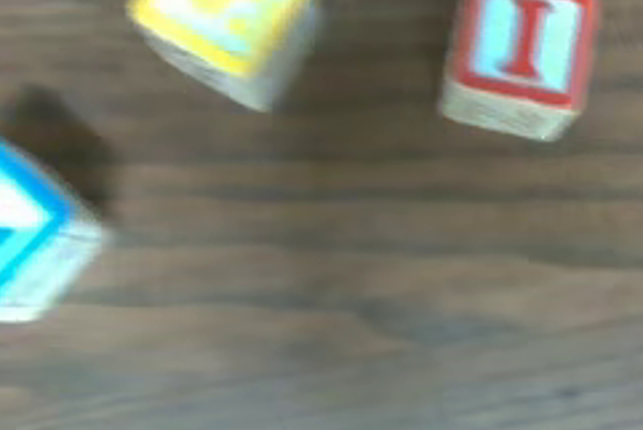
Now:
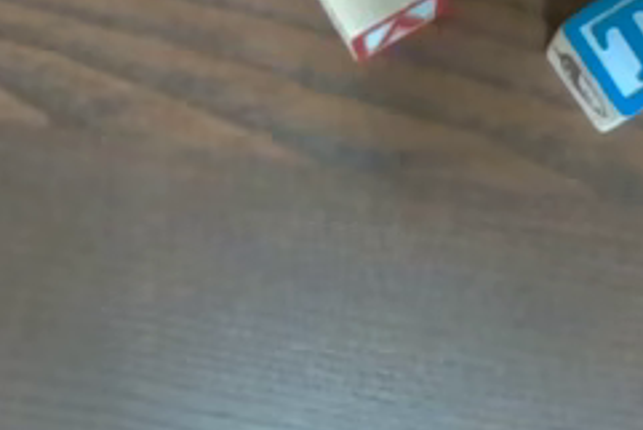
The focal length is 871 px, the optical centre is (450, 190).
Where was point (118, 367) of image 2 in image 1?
out of view
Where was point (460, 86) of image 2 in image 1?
out of view
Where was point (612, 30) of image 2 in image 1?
out of view
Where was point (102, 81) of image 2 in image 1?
out of view
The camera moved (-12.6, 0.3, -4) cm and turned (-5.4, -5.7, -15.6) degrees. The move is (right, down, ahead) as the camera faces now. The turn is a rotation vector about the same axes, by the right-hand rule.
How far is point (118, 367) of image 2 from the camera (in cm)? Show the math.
In image 1: out of view, so can't triangulate
Depth ≈ 24.7 cm
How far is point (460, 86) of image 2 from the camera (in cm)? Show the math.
In image 1: out of view, so can't triangulate
Depth ≈ 25.5 cm
